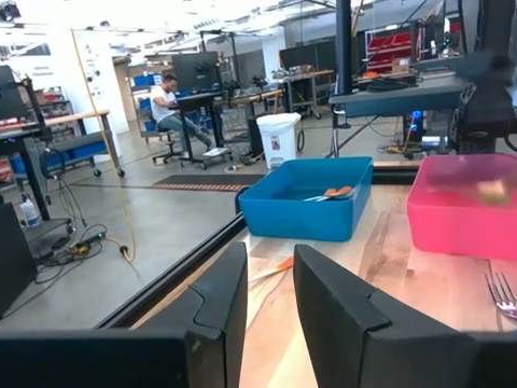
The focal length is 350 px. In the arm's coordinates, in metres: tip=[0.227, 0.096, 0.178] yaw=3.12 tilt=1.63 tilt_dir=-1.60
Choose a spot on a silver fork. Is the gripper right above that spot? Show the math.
Silver fork: at (505, 300)
Going straight down, the gripper lands: below the picture
Error right in the picture ~ 0.234 m
Error up in the picture ~ 0.207 m
Picture right, in the arm's axes = (cos(yaw), sin(yaw)) = (cos(3.12), sin(3.12)) = (-1.000, 0.022)
Picture up, in the arm's axes = (-sin(yaw), cos(yaw)) = (-0.022, -1.000)
Move = error right * picture right + error up * picture up = 0.234 * (-1.000, 0.022) + 0.207 * (-0.022, -1.000) = (-0.239, -0.202) m
Target = tip + move = (0.227, 0.096) + (-0.239, -0.202) = (-0.012, -0.106) m
Length of the move = sqrt((-0.239)**2 + (-0.202)**2) = 0.313 m
Lined up (within 0.02 m)? 0.313 >= 0.02, so no
